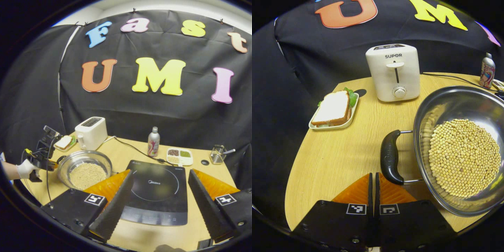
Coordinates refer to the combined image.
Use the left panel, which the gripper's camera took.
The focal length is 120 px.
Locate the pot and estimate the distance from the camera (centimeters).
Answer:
(82, 157), 56.3 centimeters

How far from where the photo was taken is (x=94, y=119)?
2.693 ft

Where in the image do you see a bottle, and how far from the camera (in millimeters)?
(153, 141), 586 millimeters

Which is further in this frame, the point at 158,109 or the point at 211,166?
the point at 158,109

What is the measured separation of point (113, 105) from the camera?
0.905 meters

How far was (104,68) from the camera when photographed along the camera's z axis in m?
0.816

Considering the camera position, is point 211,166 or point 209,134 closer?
point 211,166

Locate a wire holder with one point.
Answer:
(218, 154)

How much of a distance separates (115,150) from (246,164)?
1109mm

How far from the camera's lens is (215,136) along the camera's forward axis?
0.661 m

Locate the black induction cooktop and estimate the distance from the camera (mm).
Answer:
(159,189), 352 mm

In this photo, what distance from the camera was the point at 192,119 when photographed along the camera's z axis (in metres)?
0.705

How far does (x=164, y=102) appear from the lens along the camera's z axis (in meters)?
0.758

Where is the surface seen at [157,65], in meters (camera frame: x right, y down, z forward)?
(0.196, -0.510, 0.695)

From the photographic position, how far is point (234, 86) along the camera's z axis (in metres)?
0.475

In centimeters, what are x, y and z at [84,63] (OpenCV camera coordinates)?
(-45.6, -65.4, 85.8)

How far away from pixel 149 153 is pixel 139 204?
38.3 cm

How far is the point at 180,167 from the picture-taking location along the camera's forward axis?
45.8cm

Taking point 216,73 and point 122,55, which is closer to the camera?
point 216,73

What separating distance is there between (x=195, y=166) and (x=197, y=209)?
299 mm

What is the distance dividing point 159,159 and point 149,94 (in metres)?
0.513

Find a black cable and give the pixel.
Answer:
[161, 160]
